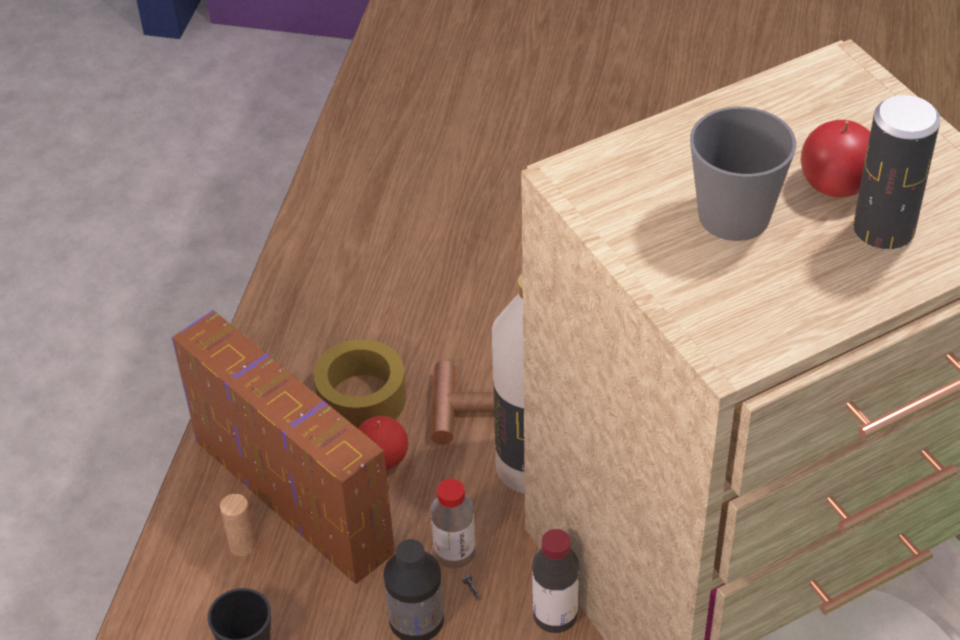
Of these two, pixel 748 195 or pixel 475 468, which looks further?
pixel 475 468

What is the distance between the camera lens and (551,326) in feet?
5.321

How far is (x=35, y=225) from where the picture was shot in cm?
329.4

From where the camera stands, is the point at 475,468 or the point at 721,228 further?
the point at 475,468

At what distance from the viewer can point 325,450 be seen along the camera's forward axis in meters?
1.787

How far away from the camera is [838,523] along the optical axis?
4.985ft

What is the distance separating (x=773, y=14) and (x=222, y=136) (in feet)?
4.303

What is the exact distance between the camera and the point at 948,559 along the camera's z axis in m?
1.801

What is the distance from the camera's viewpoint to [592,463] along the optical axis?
1.665 metres

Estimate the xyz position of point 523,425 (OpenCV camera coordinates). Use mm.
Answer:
(48, 117, 1885)

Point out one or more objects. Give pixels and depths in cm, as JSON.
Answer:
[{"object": "bottle", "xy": [555, 583], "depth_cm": 177.7}]

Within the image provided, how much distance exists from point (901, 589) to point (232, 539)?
74.0 cm

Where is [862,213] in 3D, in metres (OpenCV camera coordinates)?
(0.325, -0.091, 1.444)

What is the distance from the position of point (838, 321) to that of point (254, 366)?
28.26 inches

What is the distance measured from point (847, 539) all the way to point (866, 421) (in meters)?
0.228

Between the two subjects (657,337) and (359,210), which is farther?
(359,210)

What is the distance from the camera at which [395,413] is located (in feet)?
6.728

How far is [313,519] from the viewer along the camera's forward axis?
1.883 m
